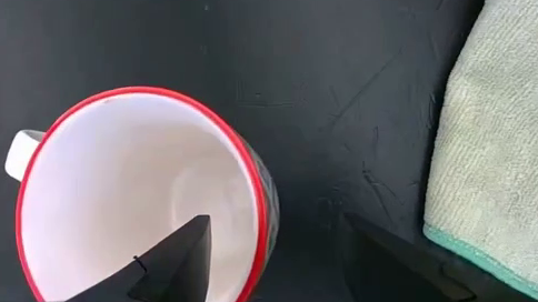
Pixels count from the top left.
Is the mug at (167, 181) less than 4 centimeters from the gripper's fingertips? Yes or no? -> no
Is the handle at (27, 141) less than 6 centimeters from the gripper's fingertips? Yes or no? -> no
